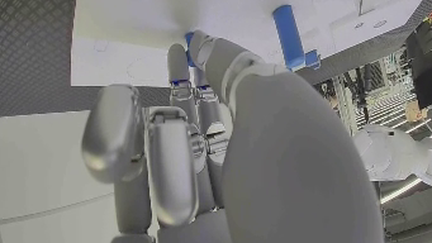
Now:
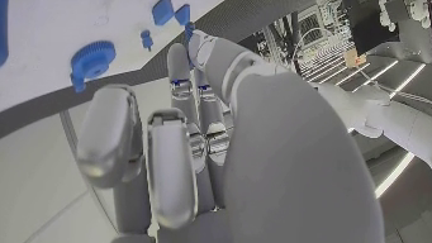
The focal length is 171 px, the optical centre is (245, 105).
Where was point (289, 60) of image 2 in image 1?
[360, 105]
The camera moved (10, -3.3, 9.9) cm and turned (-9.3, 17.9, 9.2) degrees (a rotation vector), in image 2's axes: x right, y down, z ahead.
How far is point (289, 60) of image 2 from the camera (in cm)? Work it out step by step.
In image 1: (360, 105)
Lens distortion: too large to triangulate
Estimated depth ≈ 74.6 cm
